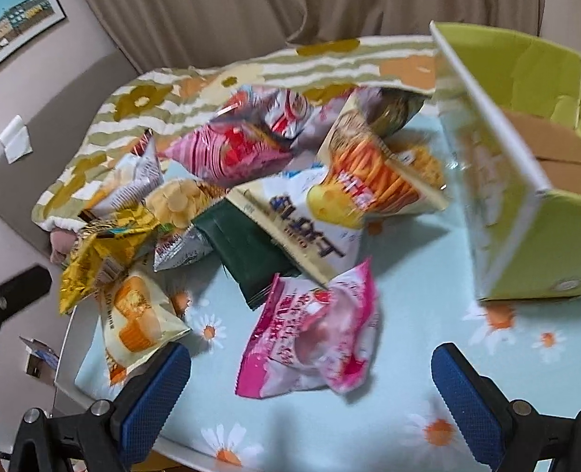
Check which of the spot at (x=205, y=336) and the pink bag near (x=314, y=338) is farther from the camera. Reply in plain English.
Between the spot at (x=205, y=336) and the pink bag near (x=314, y=338), the more distant from the lens is the spot at (x=205, y=336).

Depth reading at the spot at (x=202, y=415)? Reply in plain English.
Measured from the camera, the spot at (x=202, y=415) is 189 millimeters away.

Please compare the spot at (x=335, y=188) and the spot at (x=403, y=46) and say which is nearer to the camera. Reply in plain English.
In this photo, of the spot at (x=335, y=188) and the spot at (x=403, y=46), the one closer to the camera is the spot at (x=335, y=188).

